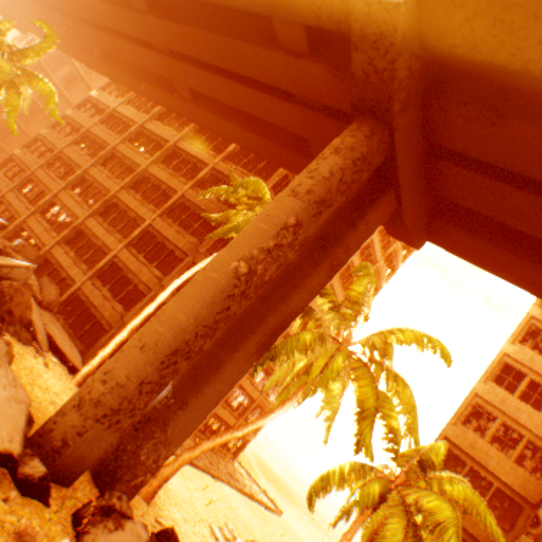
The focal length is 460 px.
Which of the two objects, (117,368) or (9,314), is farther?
(9,314)

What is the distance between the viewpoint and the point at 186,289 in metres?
12.8

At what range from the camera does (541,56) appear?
1066cm

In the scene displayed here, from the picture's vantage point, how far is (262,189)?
2108 cm

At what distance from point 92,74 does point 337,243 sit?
50130mm

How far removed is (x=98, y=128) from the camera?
3914 cm

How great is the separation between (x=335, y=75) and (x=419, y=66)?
12.6 ft

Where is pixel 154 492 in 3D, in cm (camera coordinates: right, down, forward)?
(-397, 735, 1636)

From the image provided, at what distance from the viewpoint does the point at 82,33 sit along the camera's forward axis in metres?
33.3

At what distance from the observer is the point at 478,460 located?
2555cm

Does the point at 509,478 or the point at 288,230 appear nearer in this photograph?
the point at 288,230

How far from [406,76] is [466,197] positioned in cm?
552

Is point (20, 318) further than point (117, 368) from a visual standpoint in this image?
Yes

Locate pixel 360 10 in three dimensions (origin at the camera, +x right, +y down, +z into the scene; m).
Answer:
(2.50, -7.34, 12.26)

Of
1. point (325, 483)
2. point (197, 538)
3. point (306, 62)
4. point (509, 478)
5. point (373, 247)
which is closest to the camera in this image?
point (325, 483)

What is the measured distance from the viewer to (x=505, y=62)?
449 inches

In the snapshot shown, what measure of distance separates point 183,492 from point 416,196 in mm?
17162

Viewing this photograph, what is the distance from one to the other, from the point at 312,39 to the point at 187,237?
1596cm

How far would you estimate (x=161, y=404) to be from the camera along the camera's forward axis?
1445cm

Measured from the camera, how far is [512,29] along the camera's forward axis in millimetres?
10604

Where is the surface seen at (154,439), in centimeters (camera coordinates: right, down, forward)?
(-345, 485, 1407)

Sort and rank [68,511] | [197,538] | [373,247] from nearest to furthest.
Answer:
1. [68,511]
2. [197,538]
3. [373,247]

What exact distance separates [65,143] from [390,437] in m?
36.8
